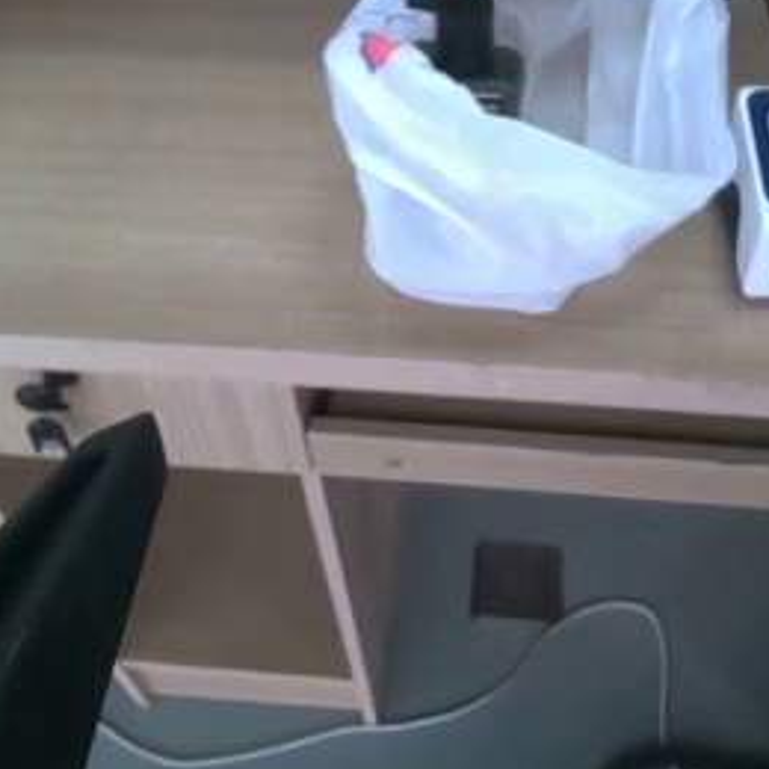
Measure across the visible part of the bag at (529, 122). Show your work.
Actual span ≈ 21.7 cm
Edges: (338, 122), (726, 122)
Apparent span = 726 - 338 = 388 px
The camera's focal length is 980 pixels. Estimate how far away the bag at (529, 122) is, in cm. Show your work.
Depth = focal length · actual span / apparent span = 980 · 21.7 / 388 = 54.8 cm
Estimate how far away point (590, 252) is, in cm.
53.0
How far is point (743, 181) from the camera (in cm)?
55.9
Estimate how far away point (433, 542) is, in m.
1.296
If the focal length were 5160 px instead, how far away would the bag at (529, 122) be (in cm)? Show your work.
Depth = focal length · actual span / apparent span = 5160 · 21.7 / 388 = 288.6 cm
